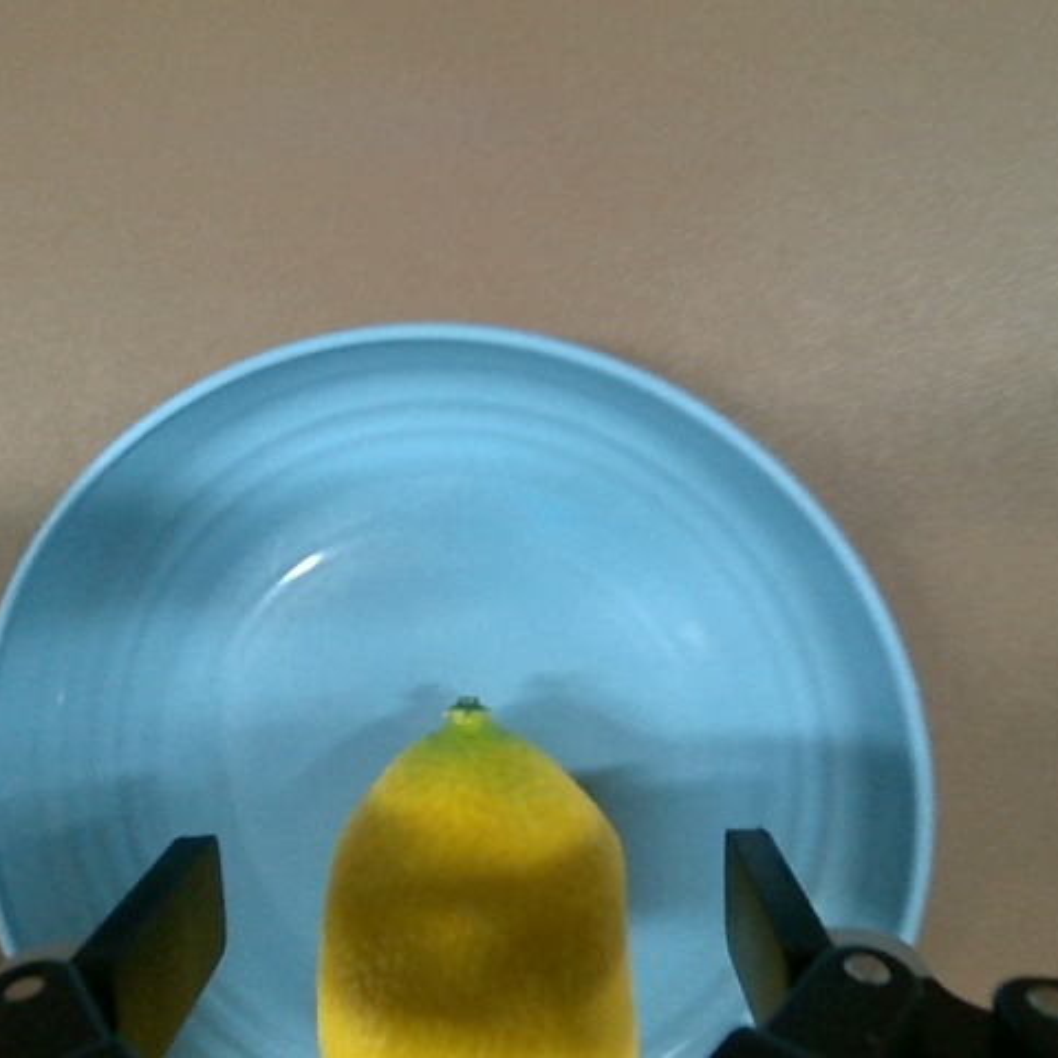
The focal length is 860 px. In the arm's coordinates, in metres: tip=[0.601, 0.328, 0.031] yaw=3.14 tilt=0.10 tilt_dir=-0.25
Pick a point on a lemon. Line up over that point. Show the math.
Lemon: at (474, 898)
Spot straight below the gripper: (475, 843)
Error right in the image ≈ 0.003 m
Error up in the image ≈ 0.001 m
Image right, in the arm's axes = (cos(yaw), sin(yaw)) = (cos(3.14), sin(3.14)) = (-1.000, 0.002)
Image up, in the arm's axes = (-sin(yaw), cos(yaw)) = (-0.002, -1.000)
Move = error right * image right + error up * image up = 0.003 * (-1.000, 0.002) + 0.001 * (-0.002, -1.000) = (-0.003, -0.001) m
Goal = tip + move = (0.601, 0.328) + (-0.003, -0.001) = (0.598, 0.327) m
Distance to move = sqrt((-0.003)^2 + (-0.001)^2) = 0.003 m
Lined up already (within 0.02 m)? 0.003 < 0.02, so yes
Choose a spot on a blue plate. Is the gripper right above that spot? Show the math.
Blue plate: at (382, 523)
Spot straight below the gripper: (475, 843)
Error right in the image ≈ -0.024 m
Error up in the image ≈ 0.060 m
Image right, in the arm's axes = (cos(yaw), sin(yaw)) = (cos(3.14), sin(3.14)) = (-1.000, 0.002)
Image up, in the arm's axes = (-sin(yaw), cos(yaw)) = (-0.002, -1.000)
Move = error right * image right + error up * image up = -0.024 * (-1.000, 0.002) + 0.060 * (-0.002, -1.000) = (0.024, -0.060) m
Goal = tip + move = (0.601, 0.328) + (0.024, -0.060) = (0.625, 0.268) m
Distance to move = sqrt(0.024^2 + (-0.060)^2) = 0.065 m
Lined up (within 0.02 m)? 0.065 >= 0.02, so no
